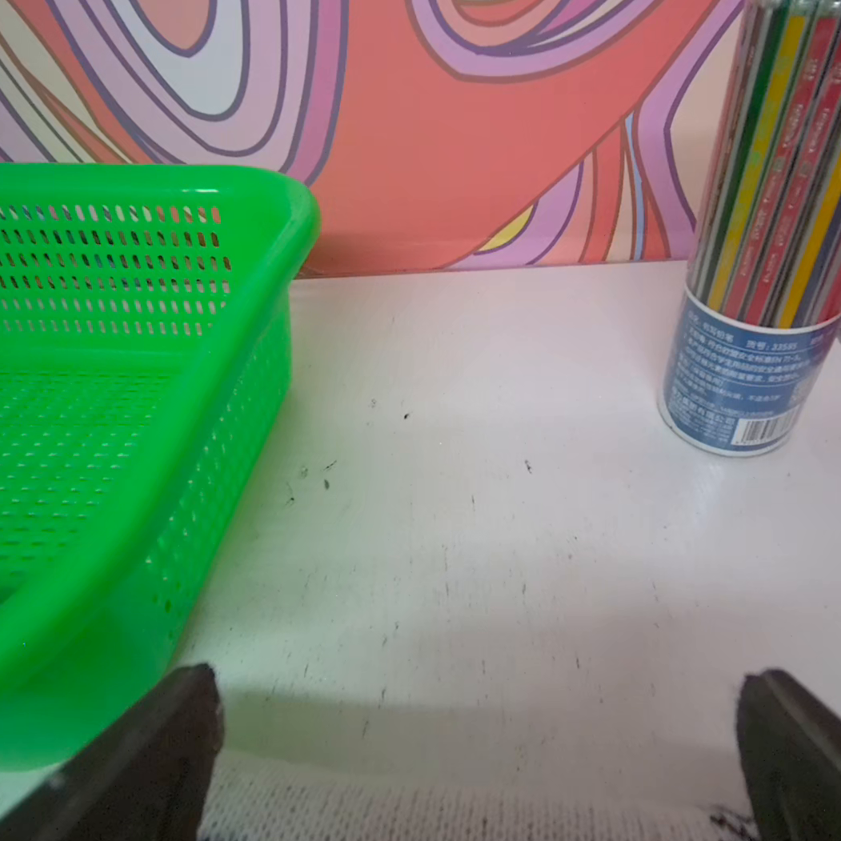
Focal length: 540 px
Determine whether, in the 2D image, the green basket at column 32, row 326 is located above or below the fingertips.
above
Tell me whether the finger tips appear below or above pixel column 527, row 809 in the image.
above
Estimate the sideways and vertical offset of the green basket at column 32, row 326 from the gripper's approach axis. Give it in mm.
left 276 millimetres and down 22 millimetres
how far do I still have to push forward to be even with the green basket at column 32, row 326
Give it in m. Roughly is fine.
0.24 metres
